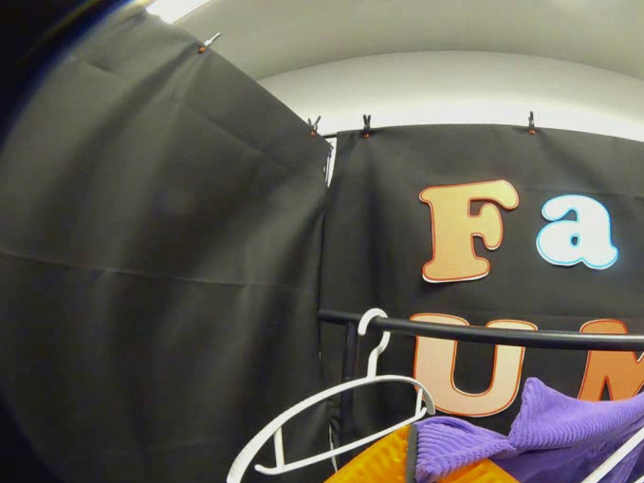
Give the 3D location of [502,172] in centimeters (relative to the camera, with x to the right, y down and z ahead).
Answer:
(47.9, -23.8, 71.7)

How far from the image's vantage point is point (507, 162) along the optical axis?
0.716 m

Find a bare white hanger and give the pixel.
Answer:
(331, 423)

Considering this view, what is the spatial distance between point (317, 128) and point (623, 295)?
1.216 metres

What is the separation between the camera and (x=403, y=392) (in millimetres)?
725

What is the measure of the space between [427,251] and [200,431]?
0.745m

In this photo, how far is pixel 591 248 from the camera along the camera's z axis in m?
0.508

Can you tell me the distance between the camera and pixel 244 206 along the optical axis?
72.2cm

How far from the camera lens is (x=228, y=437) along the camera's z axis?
0.519 m

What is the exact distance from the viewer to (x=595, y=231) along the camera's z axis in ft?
1.683

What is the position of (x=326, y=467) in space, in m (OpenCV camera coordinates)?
(-0.058, 0.778, 0.707)

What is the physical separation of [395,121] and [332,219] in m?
0.474

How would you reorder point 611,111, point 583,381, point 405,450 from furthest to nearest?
point 611,111, point 583,381, point 405,450

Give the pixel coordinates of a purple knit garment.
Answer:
(577, 428)

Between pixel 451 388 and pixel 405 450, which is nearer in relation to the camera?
pixel 405 450

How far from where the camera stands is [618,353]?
0.387m

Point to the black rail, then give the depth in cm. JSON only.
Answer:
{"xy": [577, 341], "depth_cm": 16.7}

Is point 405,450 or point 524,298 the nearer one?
point 405,450

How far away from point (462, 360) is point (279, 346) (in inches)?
18.44

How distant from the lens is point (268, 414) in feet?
2.063
